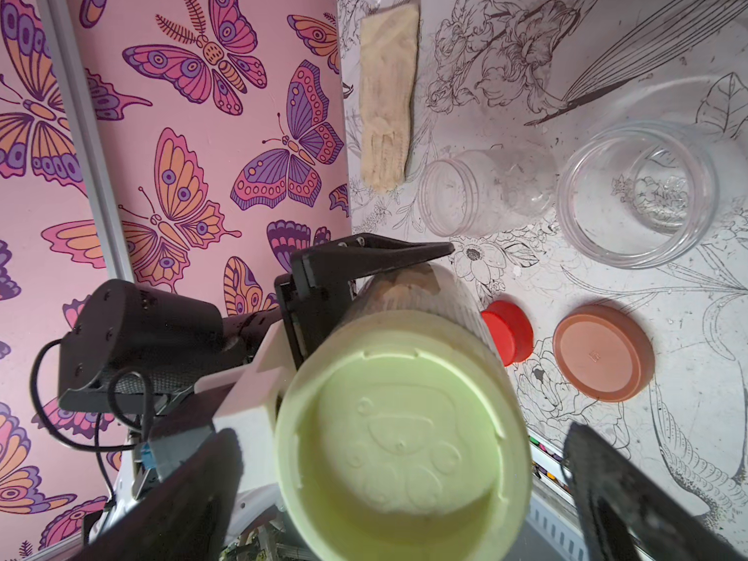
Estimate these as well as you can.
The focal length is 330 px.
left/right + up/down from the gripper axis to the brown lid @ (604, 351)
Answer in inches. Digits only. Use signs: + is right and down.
[7.2, 4.8]
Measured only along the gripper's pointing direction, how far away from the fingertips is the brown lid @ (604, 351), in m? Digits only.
0.178
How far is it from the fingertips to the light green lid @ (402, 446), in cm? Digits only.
0.3
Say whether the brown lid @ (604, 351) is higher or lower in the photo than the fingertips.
higher
